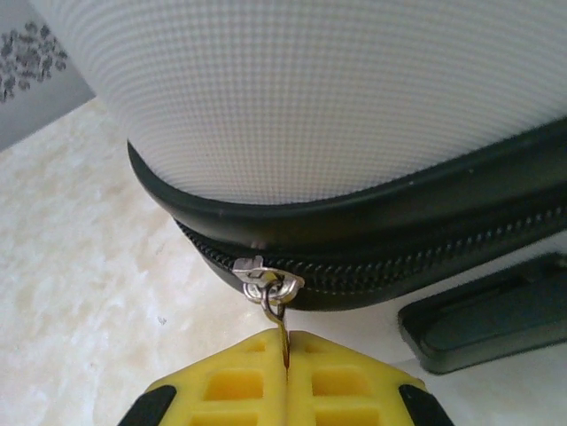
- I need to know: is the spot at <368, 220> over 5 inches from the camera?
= no
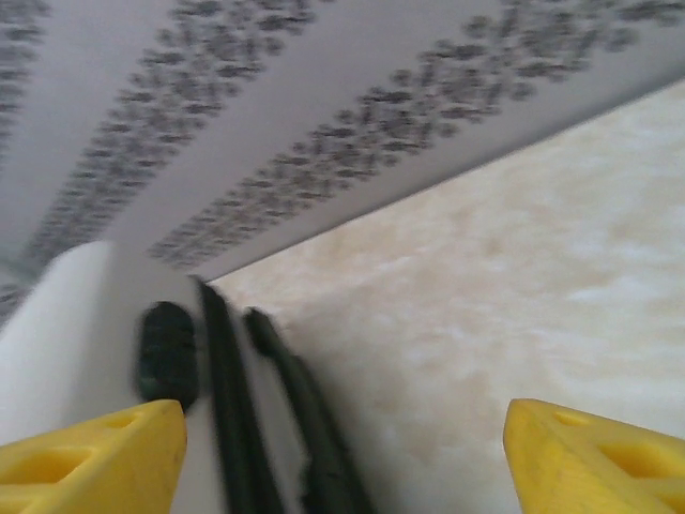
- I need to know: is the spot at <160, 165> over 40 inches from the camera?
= no
